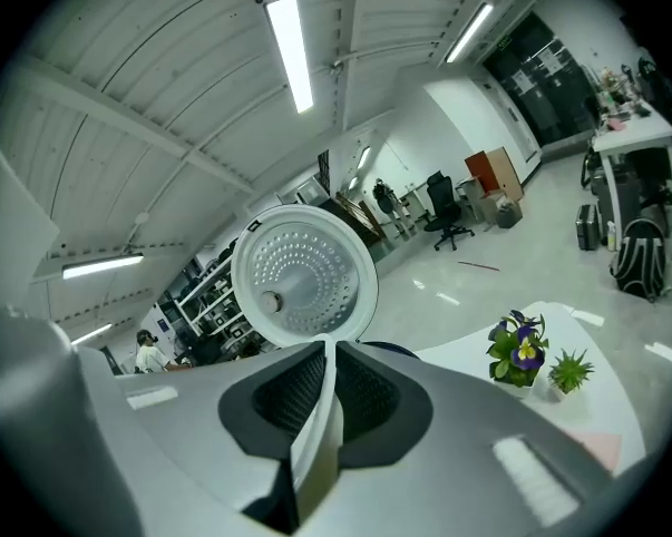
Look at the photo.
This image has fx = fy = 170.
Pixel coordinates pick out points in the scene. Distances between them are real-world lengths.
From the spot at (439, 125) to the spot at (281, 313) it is 3.46 m.
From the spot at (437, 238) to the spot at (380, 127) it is 2.88 m.
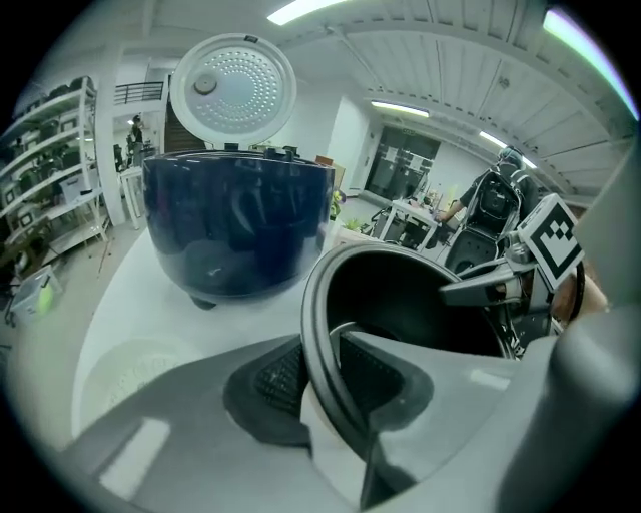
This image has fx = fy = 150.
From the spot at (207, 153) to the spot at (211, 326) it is 0.30 m.
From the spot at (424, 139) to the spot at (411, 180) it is 1.31 m.
